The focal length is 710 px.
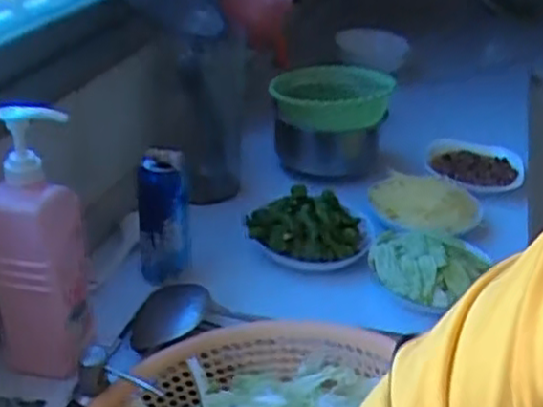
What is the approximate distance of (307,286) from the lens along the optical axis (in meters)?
0.898

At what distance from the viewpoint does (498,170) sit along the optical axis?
1190 mm

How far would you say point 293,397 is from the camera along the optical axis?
28.84 inches

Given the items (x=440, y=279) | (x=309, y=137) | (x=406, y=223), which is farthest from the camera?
(x=309, y=137)

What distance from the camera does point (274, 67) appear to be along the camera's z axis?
1.635 metres

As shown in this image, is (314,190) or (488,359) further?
(314,190)

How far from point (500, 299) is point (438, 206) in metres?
0.724

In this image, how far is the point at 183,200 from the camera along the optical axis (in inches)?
34.57

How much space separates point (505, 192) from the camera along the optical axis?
3.713 ft

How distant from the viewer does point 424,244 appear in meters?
0.918

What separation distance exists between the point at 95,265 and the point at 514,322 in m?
0.685

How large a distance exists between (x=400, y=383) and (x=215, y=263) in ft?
1.822

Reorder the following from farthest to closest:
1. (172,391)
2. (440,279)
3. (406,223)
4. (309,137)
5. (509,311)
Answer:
(309,137) > (406,223) > (440,279) > (172,391) > (509,311)

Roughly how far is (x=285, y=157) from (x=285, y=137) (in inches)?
1.51

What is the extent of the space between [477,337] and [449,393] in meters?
0.033

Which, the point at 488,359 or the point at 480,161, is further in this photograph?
the point at 480,161

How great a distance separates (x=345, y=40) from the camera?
140.9 cm

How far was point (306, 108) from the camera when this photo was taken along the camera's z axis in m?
1.084

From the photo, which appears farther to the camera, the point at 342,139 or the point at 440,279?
the point at 342,139

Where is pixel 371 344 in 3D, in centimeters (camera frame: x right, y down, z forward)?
(11.1, 15.7, 79.4)

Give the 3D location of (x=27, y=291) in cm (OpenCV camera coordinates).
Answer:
(-24.5, 8.9, 72.0)

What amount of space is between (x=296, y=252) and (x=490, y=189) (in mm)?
376

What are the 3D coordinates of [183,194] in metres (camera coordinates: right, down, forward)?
(-0.108, -0.011, 0.874)
